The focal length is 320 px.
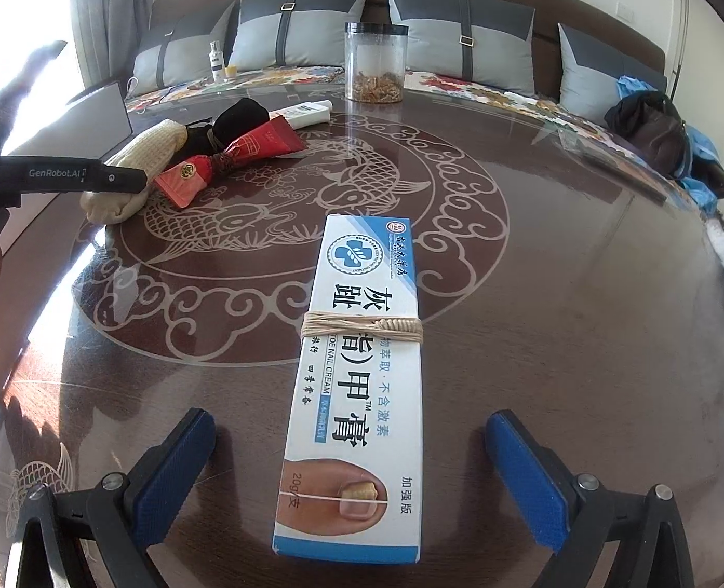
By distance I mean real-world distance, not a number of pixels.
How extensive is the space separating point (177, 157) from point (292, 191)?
0.112 meters

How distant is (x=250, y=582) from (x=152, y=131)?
301mm

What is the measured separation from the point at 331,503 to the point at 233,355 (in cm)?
7.9

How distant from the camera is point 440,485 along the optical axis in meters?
0.096

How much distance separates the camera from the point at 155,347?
0.128 meters

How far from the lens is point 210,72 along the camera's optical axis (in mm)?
1013

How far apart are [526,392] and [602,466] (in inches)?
2.11

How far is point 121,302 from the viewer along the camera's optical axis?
5.72 inches

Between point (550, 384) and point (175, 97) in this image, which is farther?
point (175, 97)

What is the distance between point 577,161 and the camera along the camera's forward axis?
1.031ft

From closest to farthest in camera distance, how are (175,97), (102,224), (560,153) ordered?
(102,224), (560,153), (175,97)

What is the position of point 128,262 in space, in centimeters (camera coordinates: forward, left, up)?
(16.7, 15.0, 2.4)

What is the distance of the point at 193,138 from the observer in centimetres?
22.0

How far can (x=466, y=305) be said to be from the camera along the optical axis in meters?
0.150

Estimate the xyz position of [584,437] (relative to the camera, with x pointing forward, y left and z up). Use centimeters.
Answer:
(10.5, -9.9, -6.0)

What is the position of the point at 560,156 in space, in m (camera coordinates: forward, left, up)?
(0.313, -0.245, 0.174)

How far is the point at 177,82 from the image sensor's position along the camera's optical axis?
1027 millimetres

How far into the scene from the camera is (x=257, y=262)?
0.165 meters

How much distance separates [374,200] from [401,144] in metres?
0.107

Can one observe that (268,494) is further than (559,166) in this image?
No

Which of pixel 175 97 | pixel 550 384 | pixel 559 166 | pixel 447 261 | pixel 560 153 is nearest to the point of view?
pixel 550 384

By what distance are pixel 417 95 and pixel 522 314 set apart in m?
0.424
